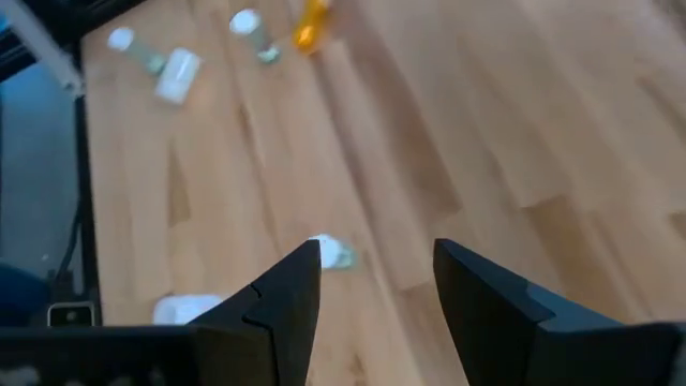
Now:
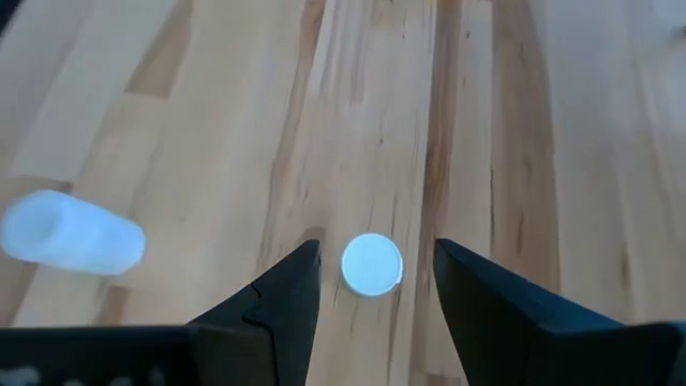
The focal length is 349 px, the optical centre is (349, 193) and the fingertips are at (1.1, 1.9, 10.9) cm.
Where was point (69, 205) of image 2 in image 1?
[177, 299]
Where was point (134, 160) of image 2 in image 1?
[194, 261]
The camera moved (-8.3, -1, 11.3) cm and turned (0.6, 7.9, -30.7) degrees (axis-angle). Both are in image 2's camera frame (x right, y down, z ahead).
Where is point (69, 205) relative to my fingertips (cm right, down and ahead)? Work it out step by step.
In image 1: (177, 299)
Lens distortion: small
Without the rotation = (177, 299) rotated by (-0.6, -7.9, 30.7) degrees = (79, 187)
Parallax in y = 187 − 205 = -18 px
Pixels from centre = 187 − 193 = -6 px
Depth = (focal length × move down − pixels from centre × move ahead) / parallax = (349 × (-1) − (-6) × 11.3) / (-18) = (-349 − (-67.8)) / (-18) = -281.2 / (-18) = 15.6 cm
Right of the camera ≈ -12.7 cm
Down from the camera ≈ 0.5 cm
Offset = (right, down, depth) − fingertips = (-12.7, 0.5, 15.6) − (1.1, 1.9, 10.9) = (-13.8, -1.4, 4.7) cm
Would the fingertips close on that exact spot? no
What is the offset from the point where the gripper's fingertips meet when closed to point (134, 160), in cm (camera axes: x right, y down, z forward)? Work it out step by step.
In image 1: (194, 261)
Lens distortion: small, but there's too little parallax to triangulate reliably
Depth by eye ≈ 22.1 cm
Right of the camera ≈ -13.8 cm
Down from the camera ≈ -2.1 cm
Offset = (right, down, depth) − fingertips = (-13.8, -2.1, 22.1) − (1.1, 1.9, 10.9) = (-14.9, -4.0, 11.2) cm
Would the fingertips close on that exact spot? no
